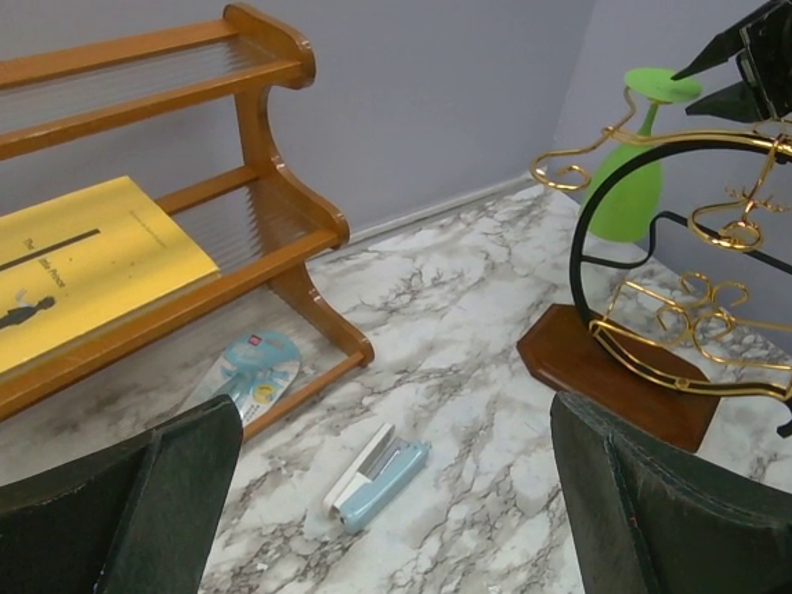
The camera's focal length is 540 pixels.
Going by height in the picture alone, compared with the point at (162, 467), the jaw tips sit higher.
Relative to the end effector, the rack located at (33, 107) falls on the left.
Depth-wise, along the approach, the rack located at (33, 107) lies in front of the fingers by 0.249 m.
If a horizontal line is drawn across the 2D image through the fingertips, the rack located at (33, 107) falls above it.
